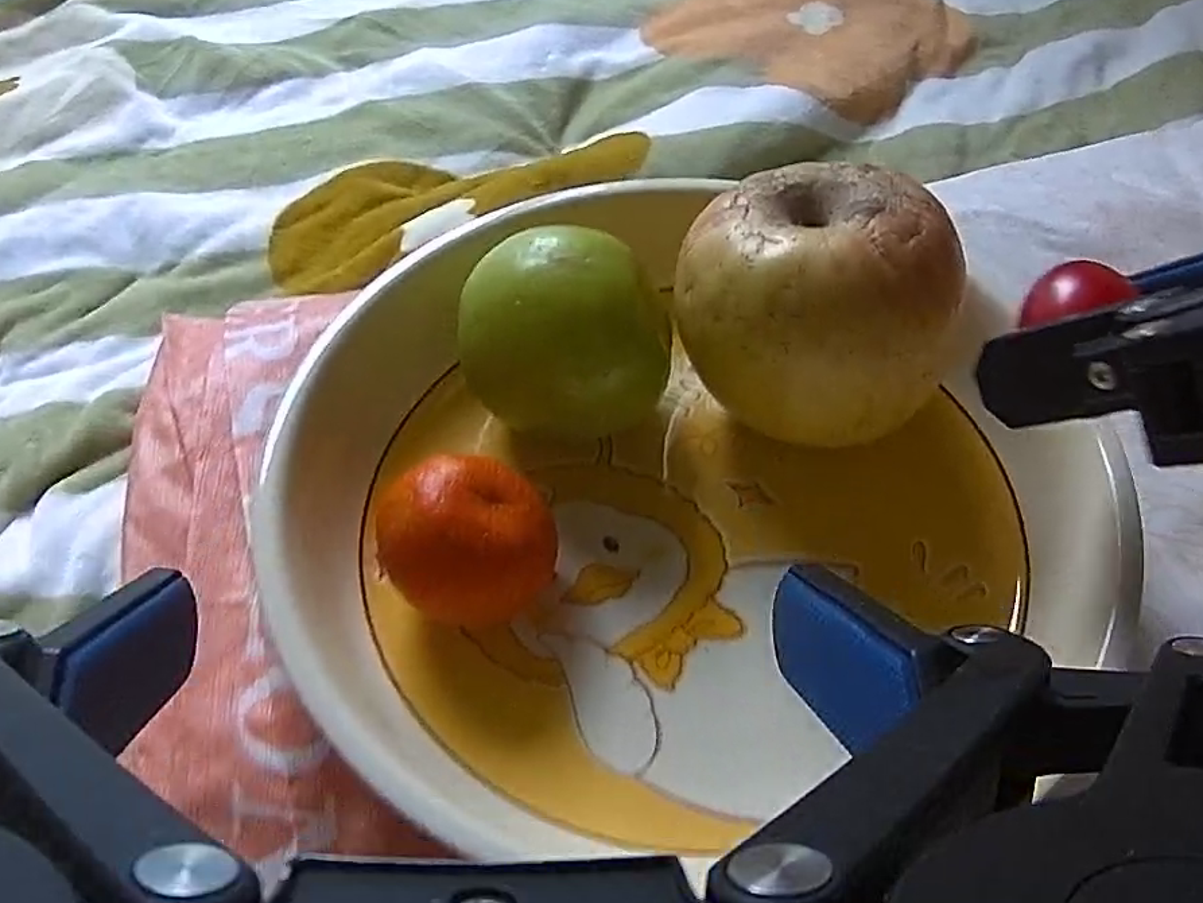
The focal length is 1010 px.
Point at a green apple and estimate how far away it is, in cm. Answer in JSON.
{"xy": [559, 313], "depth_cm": 22.6}
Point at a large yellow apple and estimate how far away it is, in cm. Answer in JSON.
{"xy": [822, 283], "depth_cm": 20.5}
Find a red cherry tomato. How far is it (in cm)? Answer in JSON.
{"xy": [1054, 289], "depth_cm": 17.4}
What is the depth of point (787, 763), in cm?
18.8
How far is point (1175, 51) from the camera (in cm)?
68.2
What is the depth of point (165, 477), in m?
0.249
